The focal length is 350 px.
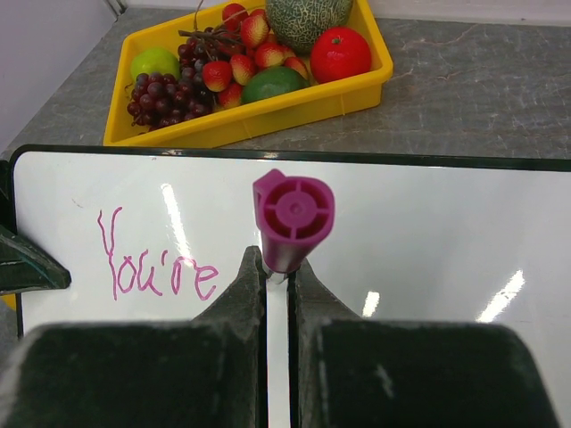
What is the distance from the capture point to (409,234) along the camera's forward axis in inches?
7.17

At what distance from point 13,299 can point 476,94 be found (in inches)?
23.93

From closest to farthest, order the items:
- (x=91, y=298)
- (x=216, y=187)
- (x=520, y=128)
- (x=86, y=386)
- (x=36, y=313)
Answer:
(x=86, y=386) < (x=216, y=187) < (x=91, y=298) < (x=36, y=313) < (x=520, y=128)

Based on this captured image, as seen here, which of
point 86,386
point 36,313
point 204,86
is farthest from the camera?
point 204,86

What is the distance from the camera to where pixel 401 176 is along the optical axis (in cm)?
17.9

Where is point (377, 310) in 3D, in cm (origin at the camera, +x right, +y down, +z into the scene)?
(5.2, 5.3, 19.2)

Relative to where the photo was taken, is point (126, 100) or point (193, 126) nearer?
point (193, 126)

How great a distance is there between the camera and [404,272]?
186 mm

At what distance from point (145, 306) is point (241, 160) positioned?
0.421 ft

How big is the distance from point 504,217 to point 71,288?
296 millimetres

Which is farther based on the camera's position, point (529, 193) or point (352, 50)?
point (352, 50)

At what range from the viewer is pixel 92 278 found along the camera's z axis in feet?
0.86

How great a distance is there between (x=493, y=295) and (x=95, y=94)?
681 mm

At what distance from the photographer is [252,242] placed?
0.21m

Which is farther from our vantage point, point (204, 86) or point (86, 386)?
point (204, 86)

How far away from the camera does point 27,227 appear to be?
0.28 metres

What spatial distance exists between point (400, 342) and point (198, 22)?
0.62 metres

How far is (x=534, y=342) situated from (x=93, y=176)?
288 mm

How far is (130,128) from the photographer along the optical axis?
493 millimetres

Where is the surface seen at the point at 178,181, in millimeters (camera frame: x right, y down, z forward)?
(-68, -21, 227)

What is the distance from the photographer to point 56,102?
640 mm

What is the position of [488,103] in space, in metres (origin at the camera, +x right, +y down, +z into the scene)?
(0.243, -0.132, 0.411)

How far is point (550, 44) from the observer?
431mm
